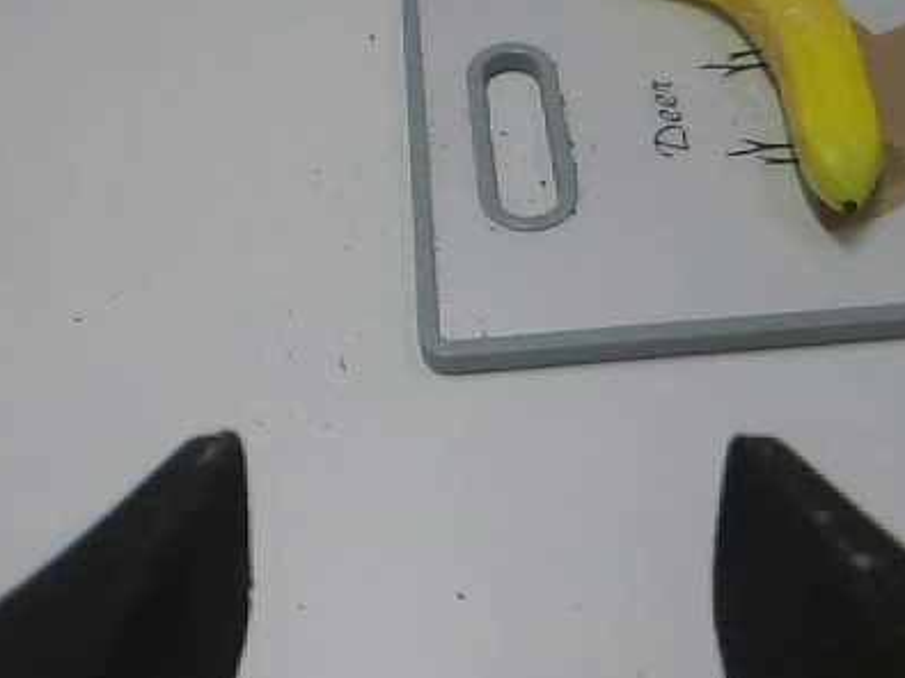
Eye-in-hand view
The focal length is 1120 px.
Q1. sideways offset the board at 640,321 vs gripper
[1] left: 62 millimeters
[2] right: 62 millimeters
A1. 2

Q2. Checking: how far is the banana at 775,44 from my camera right now?
[1] 243 millimeters
[2] 474 millimeters
A2. 2

Q3. How far should the hand move laterally to line up with the banana at 775,44?
[1] right: 128 millimeters
[2] left: 128 millimeters
A3. 1

Q4. How far in the gripper's pointing direction does the board at 640,321 lie beyond the fingertips?
[1] 160 millimeters
[2] 271 millimeters
A4. 2

